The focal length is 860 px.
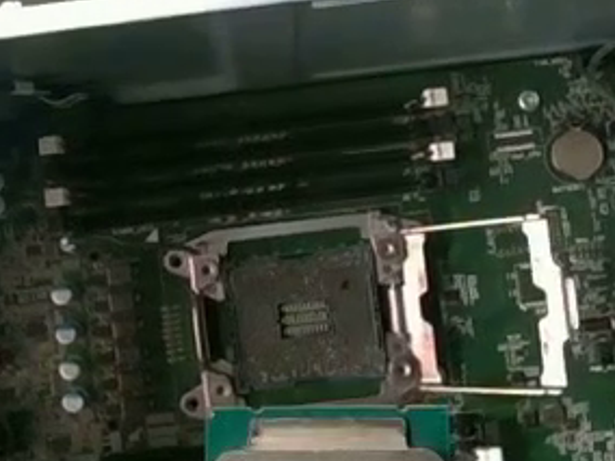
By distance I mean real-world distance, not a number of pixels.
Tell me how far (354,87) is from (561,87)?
8.3 centimetres

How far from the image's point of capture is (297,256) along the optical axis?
1.105 feet

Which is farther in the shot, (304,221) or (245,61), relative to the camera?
(304,221)

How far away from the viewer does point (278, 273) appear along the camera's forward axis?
0.34 m

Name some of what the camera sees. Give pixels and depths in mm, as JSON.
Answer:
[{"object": "cpu cover", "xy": [496, 299], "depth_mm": 340}]

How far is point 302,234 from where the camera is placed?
0.34 m

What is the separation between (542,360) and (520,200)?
2.47 inches

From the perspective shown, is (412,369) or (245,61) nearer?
(245,61)

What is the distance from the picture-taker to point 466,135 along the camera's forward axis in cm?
34.1

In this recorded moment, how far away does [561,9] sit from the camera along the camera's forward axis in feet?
0.90

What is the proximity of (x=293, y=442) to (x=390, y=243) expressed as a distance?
0.582ft

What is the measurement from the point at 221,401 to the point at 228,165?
91mm

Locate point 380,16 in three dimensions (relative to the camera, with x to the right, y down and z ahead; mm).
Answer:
(22, -64, 254)

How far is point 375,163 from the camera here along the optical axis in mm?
338

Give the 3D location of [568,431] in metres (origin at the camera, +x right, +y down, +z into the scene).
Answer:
(0.101, 0.077, 0.340)

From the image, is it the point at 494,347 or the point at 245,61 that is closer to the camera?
the point at 245,61

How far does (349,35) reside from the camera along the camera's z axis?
27.3cm

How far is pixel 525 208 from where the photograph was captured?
34.1 cm
